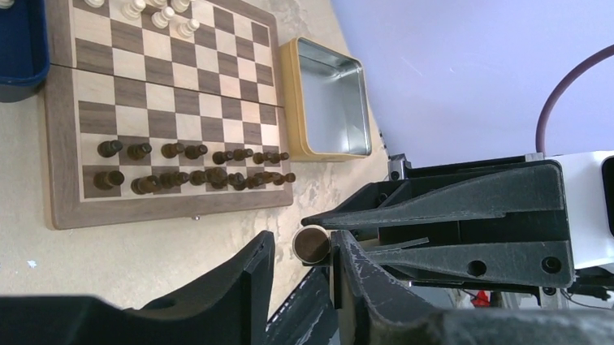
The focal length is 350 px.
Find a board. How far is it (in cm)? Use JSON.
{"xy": [156, 88], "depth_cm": 37.0}
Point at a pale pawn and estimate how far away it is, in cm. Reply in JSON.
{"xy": [163, 16], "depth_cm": 37.0}
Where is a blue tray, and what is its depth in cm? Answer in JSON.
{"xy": [12, 61], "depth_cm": 29.7}
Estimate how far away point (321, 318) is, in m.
0.552
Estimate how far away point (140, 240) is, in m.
0.364
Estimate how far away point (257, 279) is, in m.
0.094
